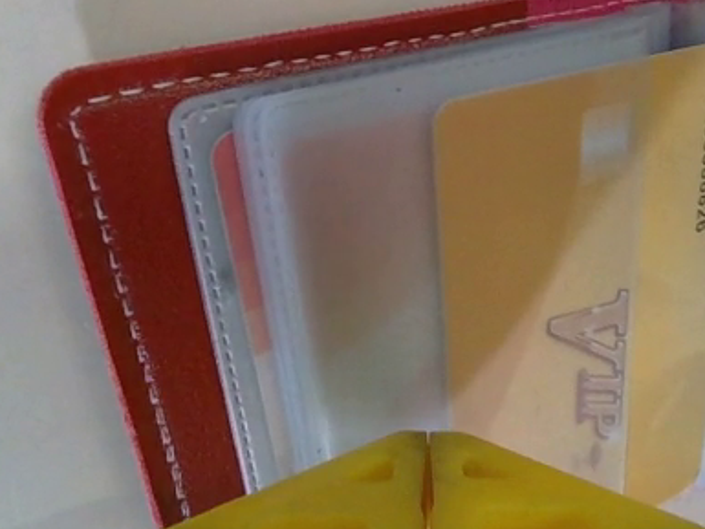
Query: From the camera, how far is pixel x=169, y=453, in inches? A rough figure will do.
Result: approx. 4 in
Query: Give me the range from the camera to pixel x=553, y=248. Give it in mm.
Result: approx. 95 mm
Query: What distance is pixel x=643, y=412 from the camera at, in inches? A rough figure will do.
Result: approx. 5 in
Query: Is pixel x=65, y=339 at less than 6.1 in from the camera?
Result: yep
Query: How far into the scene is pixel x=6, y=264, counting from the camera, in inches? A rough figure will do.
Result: approx. 3 in
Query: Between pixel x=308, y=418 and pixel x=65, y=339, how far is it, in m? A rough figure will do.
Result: approx. 0.03 m
